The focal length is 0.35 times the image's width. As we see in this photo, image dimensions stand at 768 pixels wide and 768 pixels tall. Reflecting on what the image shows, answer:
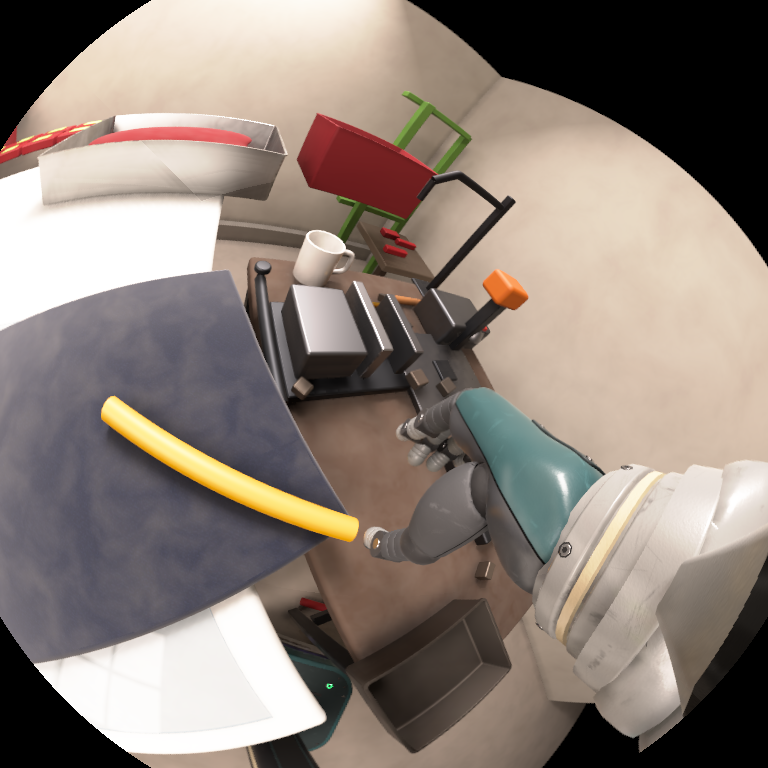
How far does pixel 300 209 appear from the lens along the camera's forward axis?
148.5cm

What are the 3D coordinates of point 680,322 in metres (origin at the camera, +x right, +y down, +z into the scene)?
(1.090, -0.226, 0.541)

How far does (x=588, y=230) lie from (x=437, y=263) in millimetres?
895

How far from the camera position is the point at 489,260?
1214mm

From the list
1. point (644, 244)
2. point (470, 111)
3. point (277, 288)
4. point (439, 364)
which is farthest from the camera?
point (470, 111)

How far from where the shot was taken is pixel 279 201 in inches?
53.84

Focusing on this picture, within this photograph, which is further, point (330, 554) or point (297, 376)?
point (297, 376)

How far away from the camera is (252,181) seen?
17.13 inches

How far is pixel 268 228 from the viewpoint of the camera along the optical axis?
4.840 ft

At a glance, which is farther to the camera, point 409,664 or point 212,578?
point 409,664

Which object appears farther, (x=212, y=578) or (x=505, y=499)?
(x=212, y=578)

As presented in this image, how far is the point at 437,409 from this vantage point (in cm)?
15.9

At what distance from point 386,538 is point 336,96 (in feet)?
5.924

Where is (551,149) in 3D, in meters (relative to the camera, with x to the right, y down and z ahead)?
(0.827, -1.157, 0.788)

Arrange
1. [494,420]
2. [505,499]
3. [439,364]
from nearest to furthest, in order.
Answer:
[505,499] → [494,420] → [439,364]

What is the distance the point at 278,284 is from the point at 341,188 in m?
0.501

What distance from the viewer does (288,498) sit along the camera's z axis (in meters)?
0.210

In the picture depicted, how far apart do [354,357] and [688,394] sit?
3.843 feet

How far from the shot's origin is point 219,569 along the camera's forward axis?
159 mm

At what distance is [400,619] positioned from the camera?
0.851ft

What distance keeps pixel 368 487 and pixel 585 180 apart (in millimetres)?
1443

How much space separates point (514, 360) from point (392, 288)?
0.799 metres

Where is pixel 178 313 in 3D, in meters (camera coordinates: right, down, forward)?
(-0.245, -0.084, 0.251)
